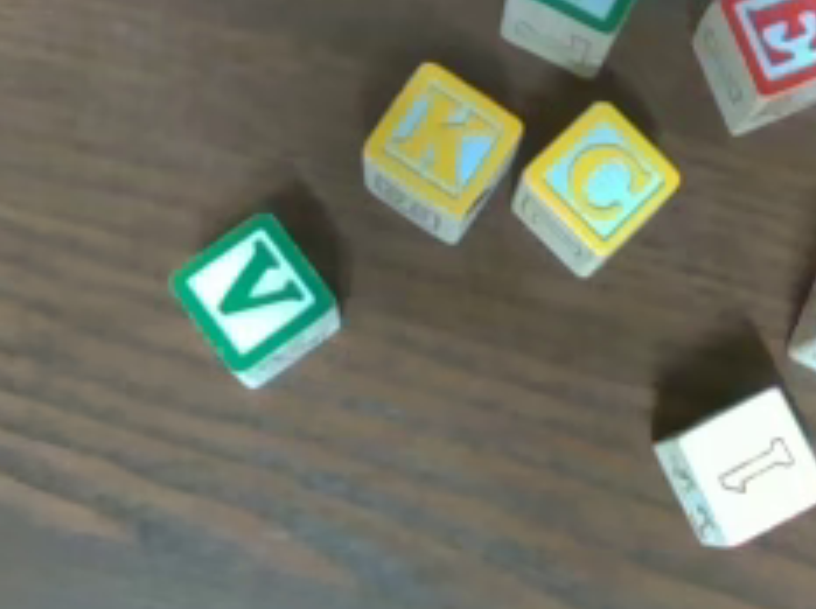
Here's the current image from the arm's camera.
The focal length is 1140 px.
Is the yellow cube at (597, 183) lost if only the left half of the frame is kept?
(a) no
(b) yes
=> b
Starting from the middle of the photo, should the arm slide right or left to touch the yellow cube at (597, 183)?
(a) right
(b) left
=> a
